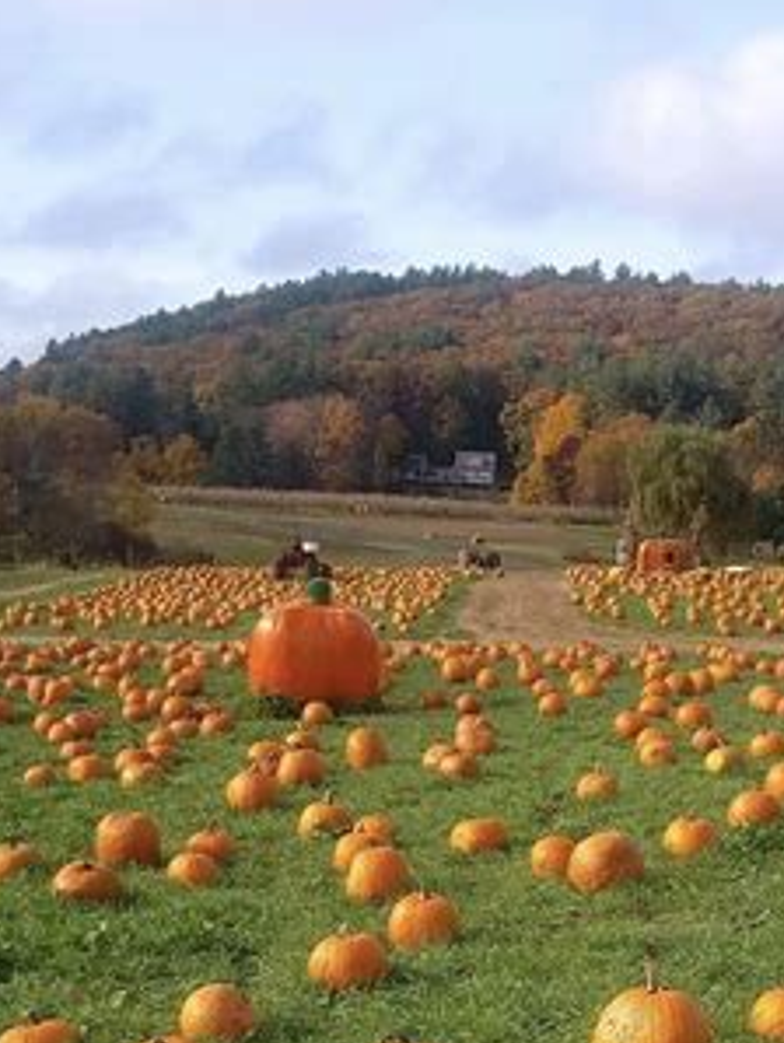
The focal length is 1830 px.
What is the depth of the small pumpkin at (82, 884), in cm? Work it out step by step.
Edge pixels: (52, 879), (122, 888)
True size: about 38.0 cm
Size in the image = sqrt((122 - 52)^2 + (888 - 879)^2) = 71 px
Depth = focal length * true size / size in the image = 1830 * 38.0 / 71 = 979.4 cm
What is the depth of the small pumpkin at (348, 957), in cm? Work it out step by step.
Edge pixels: (306, 962), (389, 962)
True size: about 36.3 cm
Size in the image = 389 - 306 = 83 px
Depth = focal length * true size / size in the image = 1830 * 36.3 / 83 = 800.3 cm
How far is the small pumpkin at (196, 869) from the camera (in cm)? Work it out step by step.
Edge pixels: (166, 869), (220, 869)
True size: about 30.5 cm
Size in the image = 220 - 166 = 54 px
Depth = focal length * true size / size in the image = 1830 * 30.5 / 54 = 1033.6 cm
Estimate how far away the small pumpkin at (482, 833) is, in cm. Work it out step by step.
Edge pixels: (449, 839), (509, 833)
True size: about 36.4 cm
Size in the image = sqrt((509 - 449)^2 + (839 - 833)^2) = 60 px
Depth = focal length * true size / size in the image = 1830 * 36.4 / 60 = 1110.2 cm
